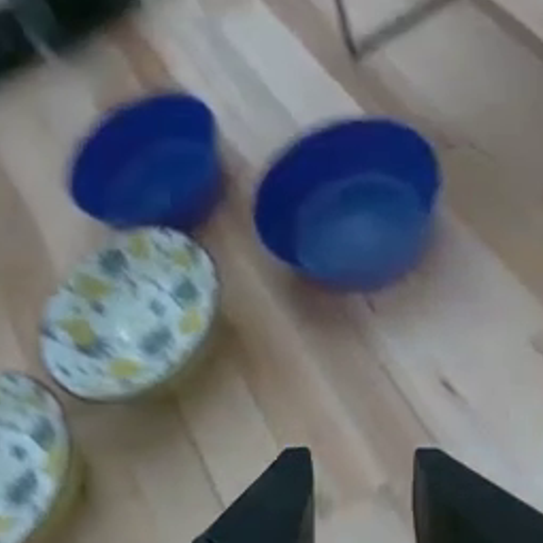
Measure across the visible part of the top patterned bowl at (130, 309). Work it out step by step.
Actual size ≈ 12.1 cm
Edge pixels: (62, 386), (201, 247)
Size in pixels = √((201 − 62)² + (386 − 247)²) = 197 px
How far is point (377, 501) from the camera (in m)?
0.383
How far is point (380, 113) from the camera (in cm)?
51.8
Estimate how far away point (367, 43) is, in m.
0.558
